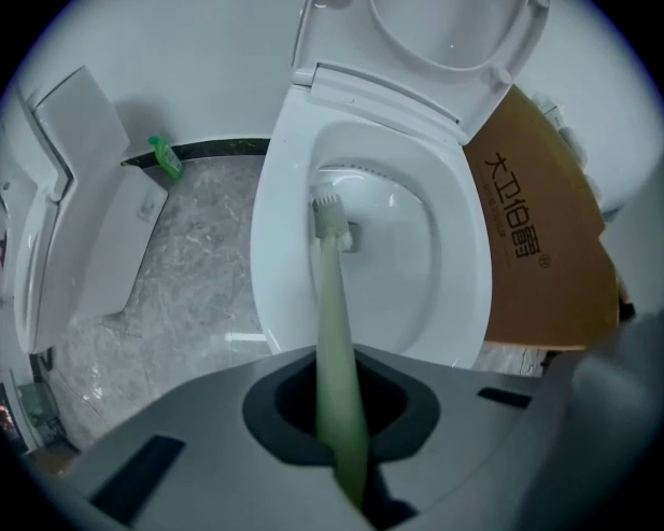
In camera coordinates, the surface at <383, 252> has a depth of 401 mm.
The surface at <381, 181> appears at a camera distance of 345 mm.
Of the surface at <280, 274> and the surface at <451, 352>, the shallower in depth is the surface at <280, 274>.
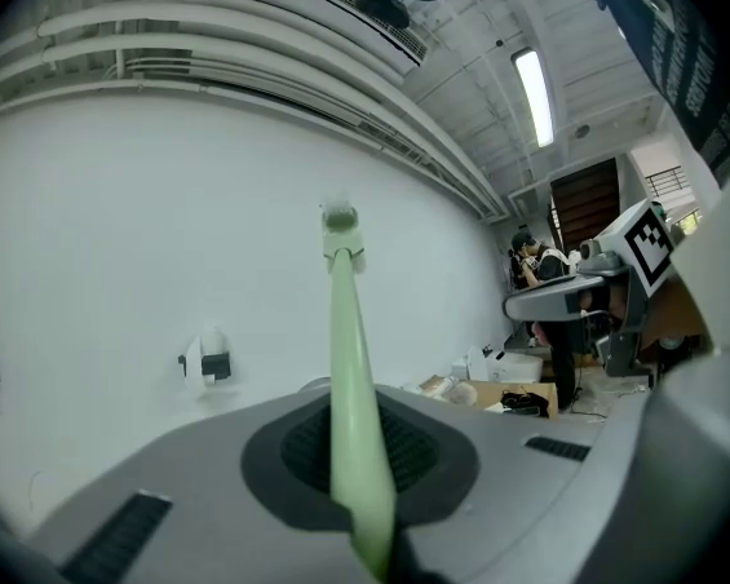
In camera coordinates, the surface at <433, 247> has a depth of 1666 mm.
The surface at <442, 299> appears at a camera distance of 1577 mm.
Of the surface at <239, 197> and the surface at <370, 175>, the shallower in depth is the surface at <239, 197>.
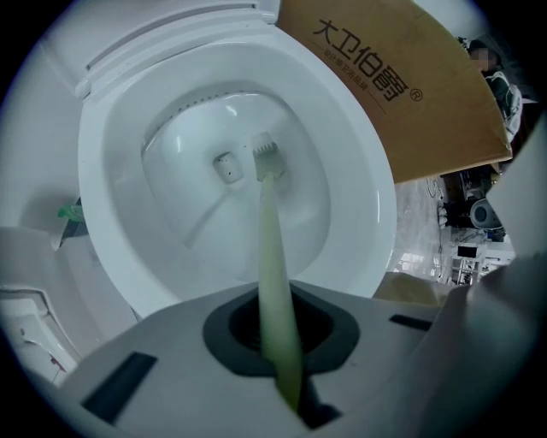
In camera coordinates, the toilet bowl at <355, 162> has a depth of 126 mm.
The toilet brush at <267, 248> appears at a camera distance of 108 mm.
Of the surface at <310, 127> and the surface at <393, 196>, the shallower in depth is the surface at <393, 196>.
